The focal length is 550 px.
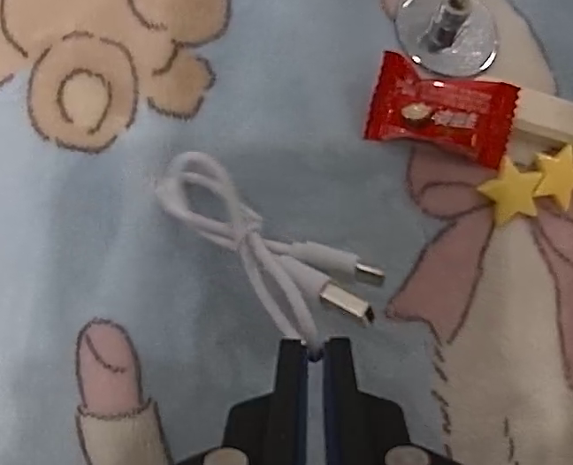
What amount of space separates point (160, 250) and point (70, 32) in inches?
3.10

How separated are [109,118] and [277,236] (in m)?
0.064

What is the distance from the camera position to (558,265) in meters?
0.171

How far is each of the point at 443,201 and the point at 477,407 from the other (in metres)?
0.069

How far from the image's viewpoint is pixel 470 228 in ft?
0.558

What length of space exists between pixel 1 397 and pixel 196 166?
95 mm

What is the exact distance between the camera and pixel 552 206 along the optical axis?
173 millimetres

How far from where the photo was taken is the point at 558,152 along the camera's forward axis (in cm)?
17.6

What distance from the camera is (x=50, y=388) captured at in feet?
0.487

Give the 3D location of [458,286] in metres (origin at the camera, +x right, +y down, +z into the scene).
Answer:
(0.055, 0.018, 0.168)

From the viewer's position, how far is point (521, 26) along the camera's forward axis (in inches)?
7.06

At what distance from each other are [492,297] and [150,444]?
0.385 feet

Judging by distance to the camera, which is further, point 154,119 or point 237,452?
point 154,119

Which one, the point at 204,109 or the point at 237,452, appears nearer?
the point at 237,452

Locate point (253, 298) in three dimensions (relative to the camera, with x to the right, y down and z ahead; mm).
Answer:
(-10, 19, 160)

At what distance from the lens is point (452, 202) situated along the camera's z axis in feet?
0.559

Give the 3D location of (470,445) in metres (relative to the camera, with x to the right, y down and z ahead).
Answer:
(0.060, 0.071, 0.163)

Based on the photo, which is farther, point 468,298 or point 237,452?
point 468,298

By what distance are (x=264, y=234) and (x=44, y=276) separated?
0.069m

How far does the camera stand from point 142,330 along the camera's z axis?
154 mm

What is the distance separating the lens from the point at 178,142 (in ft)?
0.531
